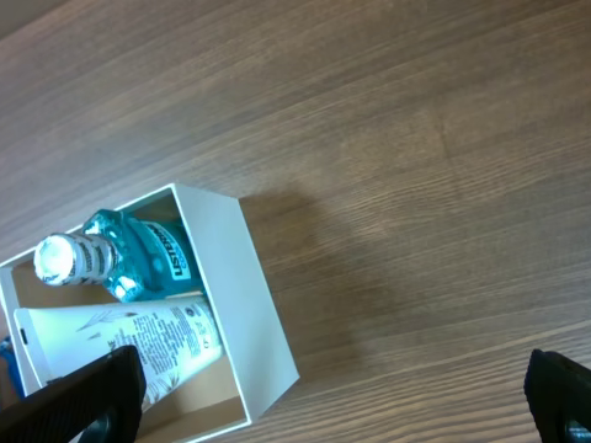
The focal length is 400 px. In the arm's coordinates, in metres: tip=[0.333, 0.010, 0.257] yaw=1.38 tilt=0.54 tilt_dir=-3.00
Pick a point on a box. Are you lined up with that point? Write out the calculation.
Box: at (245, 373)
Going straight down, the gripper lands at: (404, 284)
Error right in the image ≈ -0.109 m
Error up in the image ≈ -0.061 m
Image right, in the arm's axes = (cos(yaw), sin(yaw)) = (cos(1.38), sin(1.38)) = (0.190, 0.982)
Image up, in the arm's axes = (-sin(yaw), cos(yaw)) = (-0.982, 0.190)
Move = error right × image right + error up × image up = -0.109 × (0.190, 0.982) + (-0.061) × (-0.982, 0.190) = (0.039, -0.119) m
Target = tip + move = (0.333, 0.010) + (0.039, -0.119) = (0.372, -0.109) m
Distance to move = √(0.039² + (-0.119)²) = 0.125 m
Lined up (within 0.02 m)? 0.125 ≥ 0.02, so no
